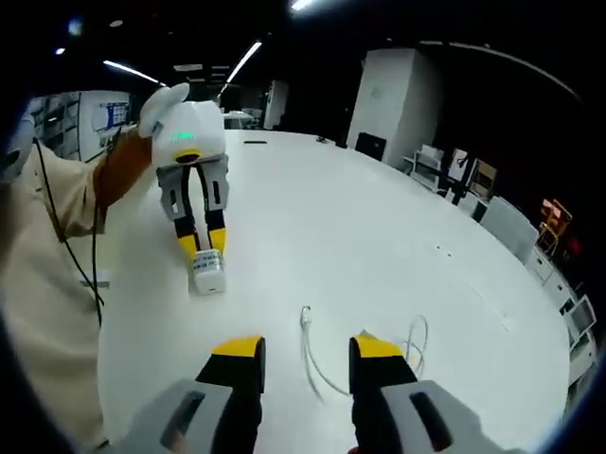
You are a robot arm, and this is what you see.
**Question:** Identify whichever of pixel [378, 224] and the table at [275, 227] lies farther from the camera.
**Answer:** Pixel [378, 224]

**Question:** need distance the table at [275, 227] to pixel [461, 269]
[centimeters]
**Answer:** 39.9 cm

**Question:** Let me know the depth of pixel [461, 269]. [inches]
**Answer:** 13.2 in

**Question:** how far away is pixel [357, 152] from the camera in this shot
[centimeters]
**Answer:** 130.2 cm

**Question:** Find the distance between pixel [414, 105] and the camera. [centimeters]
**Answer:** 204.8 cm

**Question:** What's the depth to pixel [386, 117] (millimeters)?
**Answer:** 2282 mm

